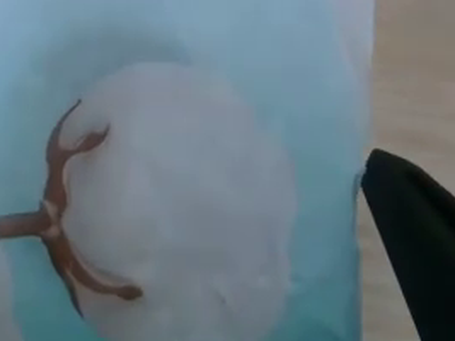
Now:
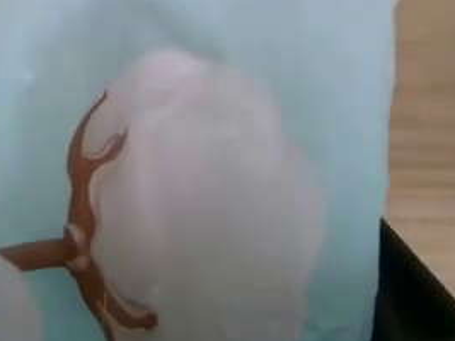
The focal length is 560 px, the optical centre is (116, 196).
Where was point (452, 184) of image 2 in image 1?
out of view
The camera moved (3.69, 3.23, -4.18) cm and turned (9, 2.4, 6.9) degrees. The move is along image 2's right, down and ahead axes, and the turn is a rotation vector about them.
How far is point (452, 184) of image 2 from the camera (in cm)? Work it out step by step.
Match in image 1: out of view, so can't triangulate
Estimated depth ≈ 18.5 cm
